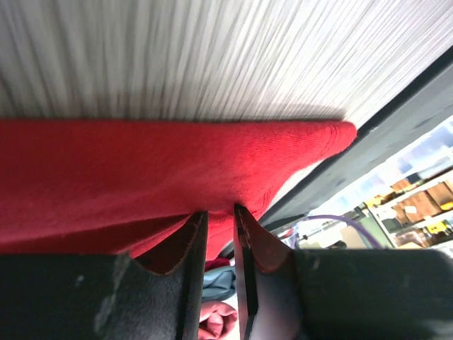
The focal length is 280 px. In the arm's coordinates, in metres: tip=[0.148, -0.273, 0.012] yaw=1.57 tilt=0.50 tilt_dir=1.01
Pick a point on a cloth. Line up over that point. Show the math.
Cloth: at (219, 280)
Going straight down, the gripper lands at: (220, 205)
Offset right in the image ≈ -0.011 m
Offset up in the image ≈ -0.304 m
Image right, in the arm's axes = (cos(yaw), sin(yaw)) = (cos(1.57), sin(1.57)) = (0.001, 1.000)
Image up, in the arm's axes = (-sin(yaw), cos(yaw)) = (-1.000, 0.001)
Move = offset right × image right + offset up × image up = -0.011 × (0.001, 1.000) + (-0.304) × (-1.000, 0.001) = (0.304, -0.011) m
Goal = tip + move = (0.148, -0.273) + (0.304, -0.011) = (0.452, -0.284) m
Distance to move = √(0.304² + (-0.011)²) = 0.304 m
Lined up to begin with (within 0.02 m)? 0.304 ≥ 0.02, so no
